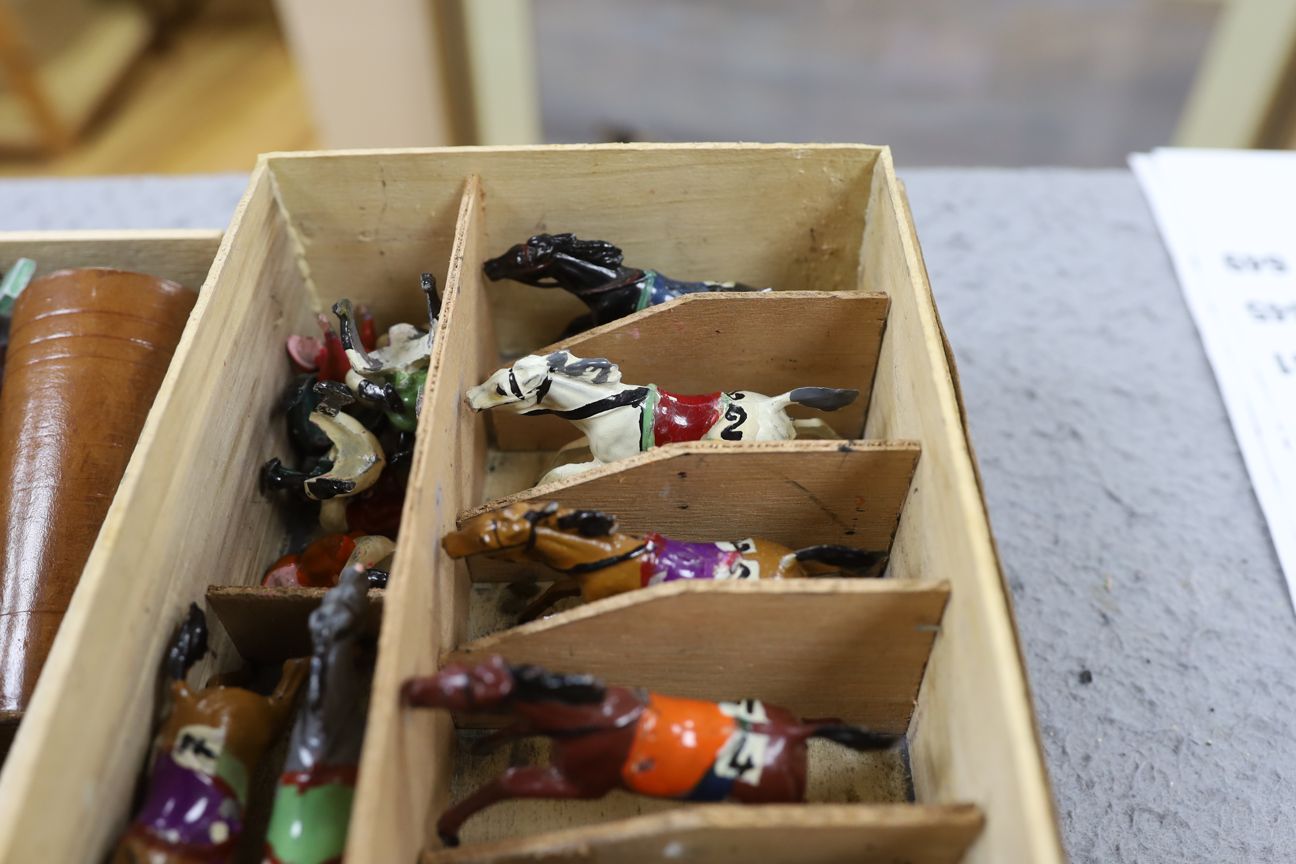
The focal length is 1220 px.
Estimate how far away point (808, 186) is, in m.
0.282
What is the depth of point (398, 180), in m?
0.277
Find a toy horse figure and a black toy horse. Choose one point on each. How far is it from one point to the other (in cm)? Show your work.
Toy horse figure: at (630, 741), depth ≈ 20.7 cm
Black toy horse: at (592, 276), depth ≈ 27.5 cm
Offset across the image ≈ 8.8 cm
Depth offset = 27.5 - 20.7 = 6.8 cm
Total distance = √(offset across the image² + depth offset²) = √(8.8² + 6.8²) = 11.1 cm
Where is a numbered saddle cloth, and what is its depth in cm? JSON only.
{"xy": [696, 748], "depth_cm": 20.8}
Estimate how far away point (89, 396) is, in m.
0.253
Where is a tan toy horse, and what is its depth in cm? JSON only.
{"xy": [631, 552], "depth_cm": 22.9}
